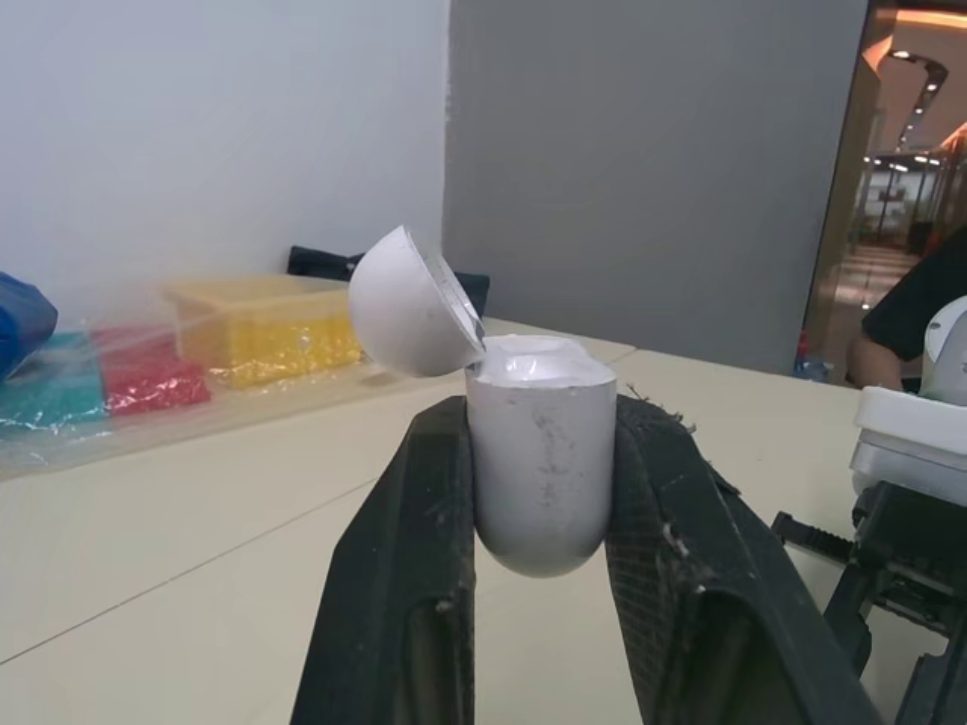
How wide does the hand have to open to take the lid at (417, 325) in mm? Probably around 17 mm.
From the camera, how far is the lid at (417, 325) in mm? 79 mm.
